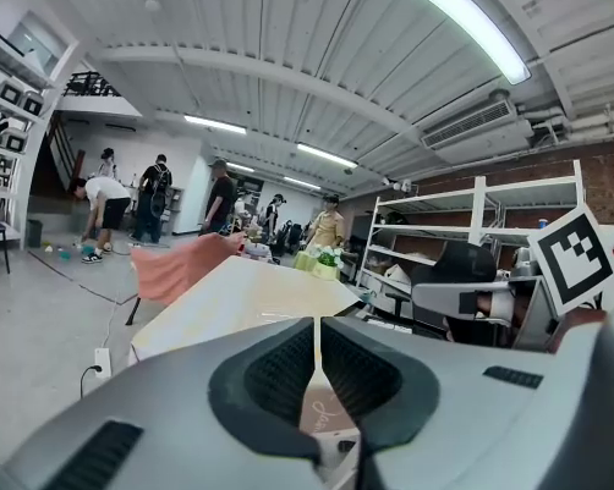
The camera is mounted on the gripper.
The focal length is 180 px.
Operator: Find the pink cloth. Give the pixel, then the depth in feet. Answer in JSON.
Robot: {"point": [175, 263], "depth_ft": 3}
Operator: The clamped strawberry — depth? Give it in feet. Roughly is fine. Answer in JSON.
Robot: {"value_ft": null}
